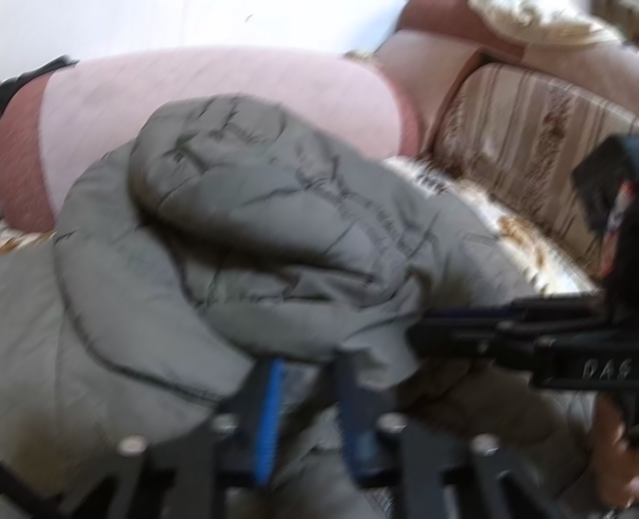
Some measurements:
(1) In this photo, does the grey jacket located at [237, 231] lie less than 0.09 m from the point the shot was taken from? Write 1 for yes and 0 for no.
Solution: 0
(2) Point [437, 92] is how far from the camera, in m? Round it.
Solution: 0.61 m.
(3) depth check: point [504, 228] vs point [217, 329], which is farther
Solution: Point [504, 228].
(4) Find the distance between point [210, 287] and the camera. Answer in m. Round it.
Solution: 0.13 m.
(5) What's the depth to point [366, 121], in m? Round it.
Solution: 0.52 m.
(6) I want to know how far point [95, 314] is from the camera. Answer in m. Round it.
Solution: 0.10 m.
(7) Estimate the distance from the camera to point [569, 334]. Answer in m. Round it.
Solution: 0.08 m.
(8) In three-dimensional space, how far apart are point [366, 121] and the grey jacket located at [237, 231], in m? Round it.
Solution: 0.48 m.
